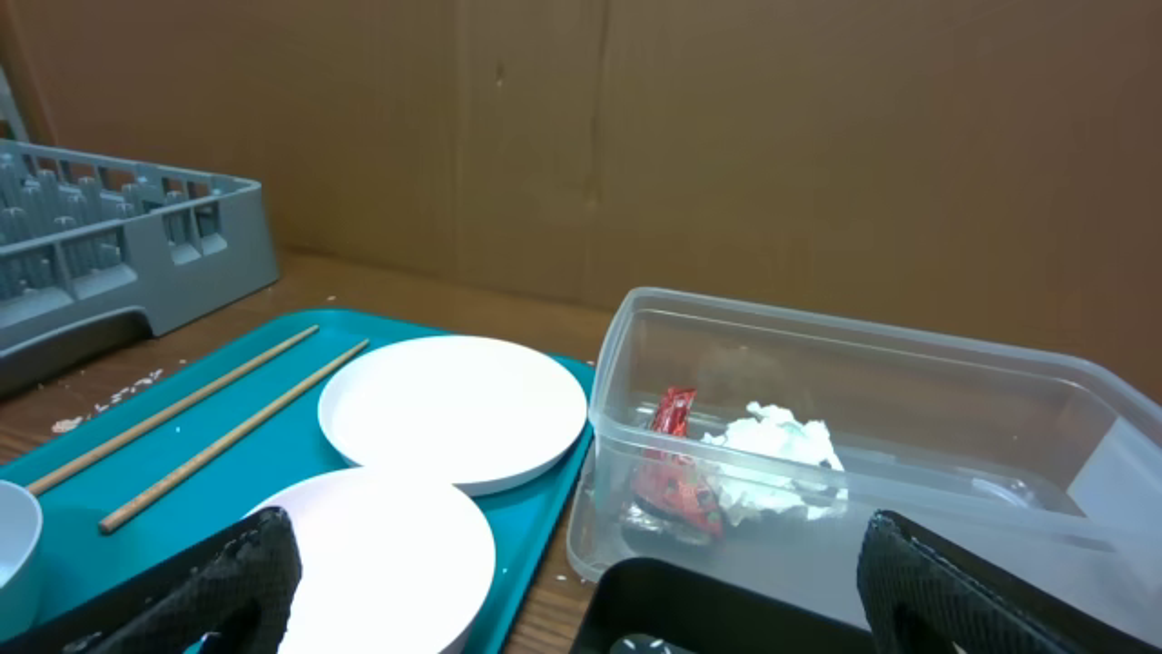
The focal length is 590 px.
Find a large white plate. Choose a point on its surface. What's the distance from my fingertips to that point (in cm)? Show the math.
Where the fingertips would meet: at (574, 541), depth ≈ 9.5 cm
Large white plate: at (454, 407), depth ≈ 43.6 cm
Forward = object depth - fingertip depth = 43.6 - 9.5 = 34.1 cm
Right of the fingertips ≈ -8.9 cm
Down from the fingertips ≈ 2.7 cm
Total distance = √(forward² + right² + down²) = √(34.1² + (-8.9)² + 2.7²) = 35.3 cm
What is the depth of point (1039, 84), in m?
0.46
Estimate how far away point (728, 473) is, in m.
0.26
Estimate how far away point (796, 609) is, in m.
0.26
